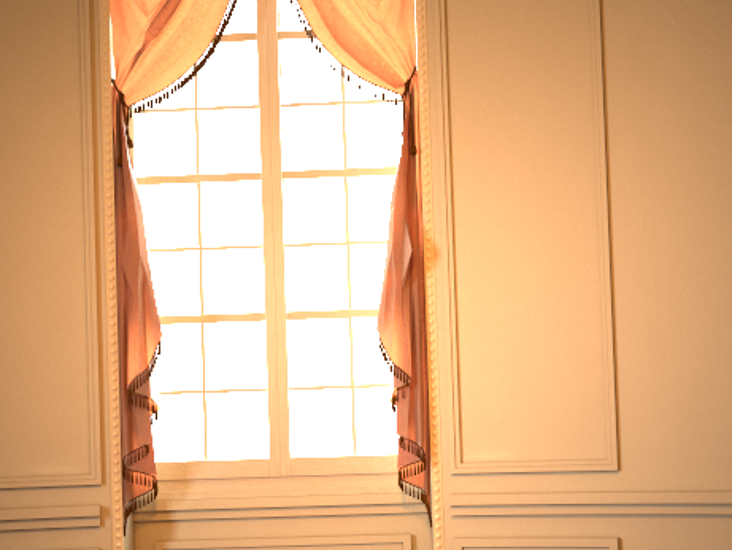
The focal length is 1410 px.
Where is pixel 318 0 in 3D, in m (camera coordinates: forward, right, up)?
(6.08, -0.20, 1.16)

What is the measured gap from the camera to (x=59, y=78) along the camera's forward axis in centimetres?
603

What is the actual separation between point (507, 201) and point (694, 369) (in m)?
1.04

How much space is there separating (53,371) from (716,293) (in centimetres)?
272

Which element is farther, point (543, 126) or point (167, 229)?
point (167, 229)

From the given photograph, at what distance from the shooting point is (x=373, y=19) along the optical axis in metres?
6.09

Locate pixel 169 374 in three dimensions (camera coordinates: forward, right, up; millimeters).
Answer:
(6182, -867, -438)

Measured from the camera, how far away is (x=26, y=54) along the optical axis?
6013 millimetres

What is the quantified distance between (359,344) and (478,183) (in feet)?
2.90

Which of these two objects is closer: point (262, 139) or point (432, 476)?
point (432, 476)

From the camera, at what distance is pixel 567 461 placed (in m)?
5.63

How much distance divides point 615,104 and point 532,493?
5.22 feet

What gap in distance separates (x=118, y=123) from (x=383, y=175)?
1.17m

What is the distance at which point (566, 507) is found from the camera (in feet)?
18.4

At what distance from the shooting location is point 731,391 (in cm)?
534

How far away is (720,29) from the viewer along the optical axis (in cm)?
549

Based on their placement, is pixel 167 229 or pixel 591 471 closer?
pixel 591 471

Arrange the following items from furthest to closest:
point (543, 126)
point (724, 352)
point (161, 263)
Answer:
point (161, 263), point (543, 126), point (724, 352)

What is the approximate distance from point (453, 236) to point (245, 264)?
0.96 m

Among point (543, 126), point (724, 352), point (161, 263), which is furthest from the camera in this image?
point (161, 263)

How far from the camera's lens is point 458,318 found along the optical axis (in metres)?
5.86

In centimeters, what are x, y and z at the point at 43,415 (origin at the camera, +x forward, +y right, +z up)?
(585, -135, -59)

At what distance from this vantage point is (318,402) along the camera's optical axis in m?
6.15
